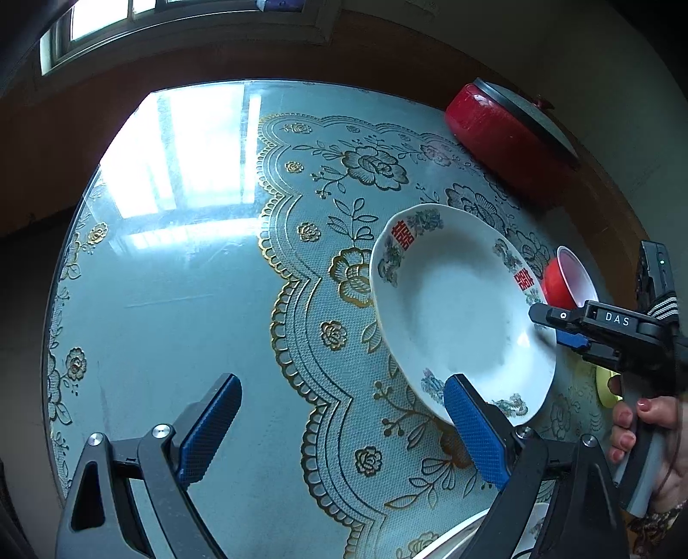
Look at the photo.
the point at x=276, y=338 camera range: 17.2cm.
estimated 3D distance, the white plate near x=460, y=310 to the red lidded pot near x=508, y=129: 34.9cm.
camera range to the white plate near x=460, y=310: 21.3cm.
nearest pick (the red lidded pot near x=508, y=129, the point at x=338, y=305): The point at x=338, y=305.
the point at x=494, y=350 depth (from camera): 20.4cm.
